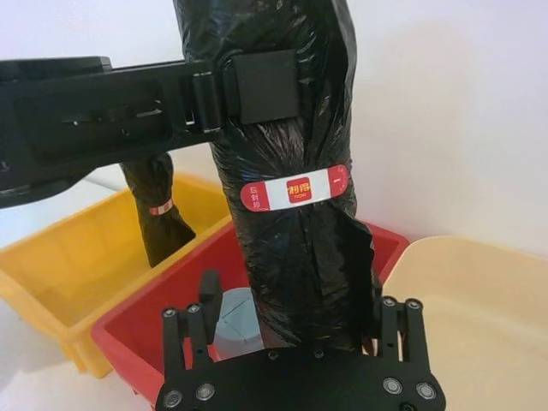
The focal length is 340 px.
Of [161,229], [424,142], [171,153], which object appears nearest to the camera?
[424,142]

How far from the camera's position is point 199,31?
0.109 m

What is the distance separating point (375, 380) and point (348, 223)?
0.053 meters

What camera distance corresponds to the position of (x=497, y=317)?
1.049 feet

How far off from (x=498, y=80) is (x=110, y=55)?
0.466 m

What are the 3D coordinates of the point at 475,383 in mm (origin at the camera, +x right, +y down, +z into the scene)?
(166, 148, 276)

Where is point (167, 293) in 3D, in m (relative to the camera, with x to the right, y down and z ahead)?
(-0.098, 0.079, 0.303)

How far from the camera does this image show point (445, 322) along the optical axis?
325mm

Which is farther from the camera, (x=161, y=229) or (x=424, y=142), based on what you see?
(x=161, y=229)

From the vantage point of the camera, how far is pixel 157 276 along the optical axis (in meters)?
0.301

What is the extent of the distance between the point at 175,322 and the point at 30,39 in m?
0.637

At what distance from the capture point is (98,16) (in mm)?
439

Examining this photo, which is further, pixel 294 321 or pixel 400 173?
pixel 400 173

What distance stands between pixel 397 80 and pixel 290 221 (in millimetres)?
226

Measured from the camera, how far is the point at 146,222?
0.368 m

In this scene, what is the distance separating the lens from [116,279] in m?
0.393

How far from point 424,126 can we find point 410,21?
86 mm

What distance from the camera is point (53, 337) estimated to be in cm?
25.8

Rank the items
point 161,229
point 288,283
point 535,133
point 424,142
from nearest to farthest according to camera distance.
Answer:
point 288,283 < point 535,133 < point 424,142 < point 161,229

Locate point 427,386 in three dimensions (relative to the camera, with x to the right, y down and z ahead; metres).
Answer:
(0.046, 0.054, 0.100)

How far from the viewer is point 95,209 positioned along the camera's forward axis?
409 mm

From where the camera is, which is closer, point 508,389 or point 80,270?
point 508,389

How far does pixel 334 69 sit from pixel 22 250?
0.389 m
